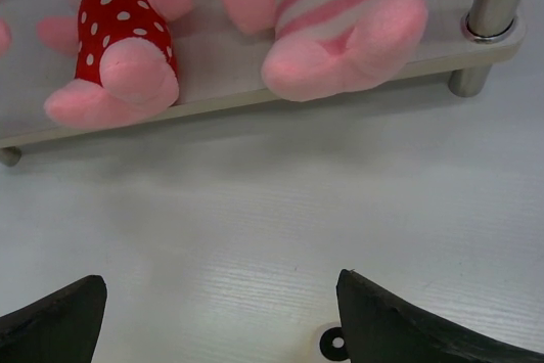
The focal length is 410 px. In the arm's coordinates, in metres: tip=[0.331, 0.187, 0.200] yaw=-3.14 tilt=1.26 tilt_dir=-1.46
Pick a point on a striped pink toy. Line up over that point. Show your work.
Striped pink toy: at (347, 36)
Where the gripper would land: (302, 334)
Offset right in the image ≈ 0.057 m
Offset up in the image ≈ 0.143 m
Image right, in the arm's axes = (cos(yaw), sin(yaw)) = (cos(-3.14), sin(-3.14)) = (-1.000, -0.002)
Image up, in the arm's axes = (-sin(yaw), cos(yaw)) = (0.002, -1.000)
Move = offset right × image right + offset up × image up = 0.057 × (-1.000, -0.002) + 0.143 × (0.002, -1.000) = (-0.057, -0.143) m
Target = tip + move = (0.331, 0.187) + (-0.057, -0.143) = (0.274, 0.044) m
Length of the move = √((-0.057)² + (-0.143)²) = 0.154 m
Lined up already (within 0.02 m)? 0.154 ≥ 0.02, so no
